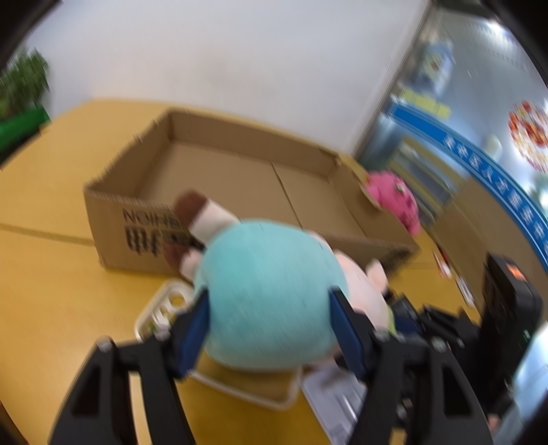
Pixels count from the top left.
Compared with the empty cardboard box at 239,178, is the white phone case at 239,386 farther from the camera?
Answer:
No.
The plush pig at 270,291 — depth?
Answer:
~3.8 in.
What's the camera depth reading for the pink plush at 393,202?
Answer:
~21.5 in.
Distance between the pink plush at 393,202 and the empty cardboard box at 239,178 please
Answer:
~17.9 in.
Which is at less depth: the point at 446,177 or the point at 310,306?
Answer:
The point at 310,306.
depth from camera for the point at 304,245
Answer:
~4.6 in.
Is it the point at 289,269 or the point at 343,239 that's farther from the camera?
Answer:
The point at 343,239.
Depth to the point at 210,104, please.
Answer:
~29.8 in.
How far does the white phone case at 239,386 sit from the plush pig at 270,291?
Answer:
~4.5 in.
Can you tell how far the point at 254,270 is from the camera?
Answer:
~3.9 in.
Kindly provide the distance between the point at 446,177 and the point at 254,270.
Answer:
~39.1 in.
